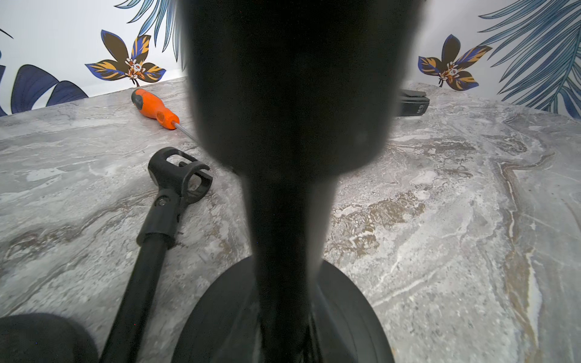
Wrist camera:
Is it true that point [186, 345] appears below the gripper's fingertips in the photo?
Yes.
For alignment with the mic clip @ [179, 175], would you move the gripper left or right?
Left.
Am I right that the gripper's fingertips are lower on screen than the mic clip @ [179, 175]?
Yes.
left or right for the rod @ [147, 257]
Left.
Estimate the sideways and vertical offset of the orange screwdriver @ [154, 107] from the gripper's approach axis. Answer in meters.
0.19 m to the left and 0.03 m up.
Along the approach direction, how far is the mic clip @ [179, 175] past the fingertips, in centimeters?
9 cm.
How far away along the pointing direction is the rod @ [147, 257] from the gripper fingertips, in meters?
0.03 m.
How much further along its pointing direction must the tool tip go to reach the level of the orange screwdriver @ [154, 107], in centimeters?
23 cm.
